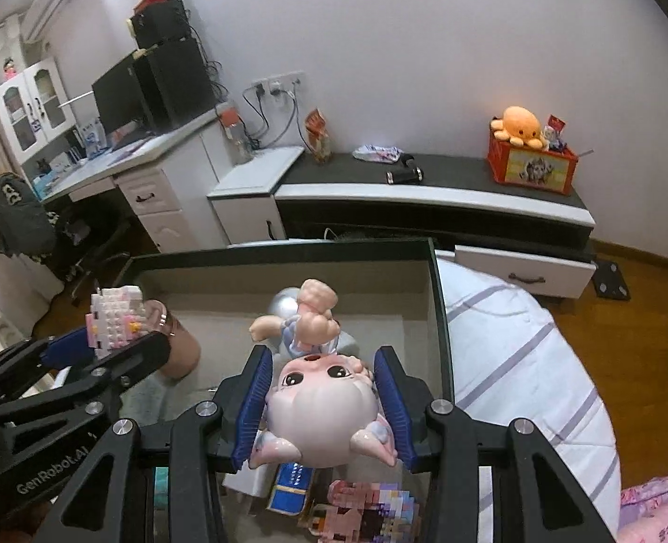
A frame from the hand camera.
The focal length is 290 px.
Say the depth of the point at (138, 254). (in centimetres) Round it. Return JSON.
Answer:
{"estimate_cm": 164}
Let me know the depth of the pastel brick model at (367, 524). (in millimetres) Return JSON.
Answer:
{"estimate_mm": 102}
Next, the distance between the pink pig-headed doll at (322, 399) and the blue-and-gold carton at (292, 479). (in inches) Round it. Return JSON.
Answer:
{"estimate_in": 3}
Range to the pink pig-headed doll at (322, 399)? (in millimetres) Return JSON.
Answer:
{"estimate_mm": 86}
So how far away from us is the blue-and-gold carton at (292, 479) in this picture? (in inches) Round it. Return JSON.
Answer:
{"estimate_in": 5}
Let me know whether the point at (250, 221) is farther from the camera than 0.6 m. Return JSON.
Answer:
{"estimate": true}
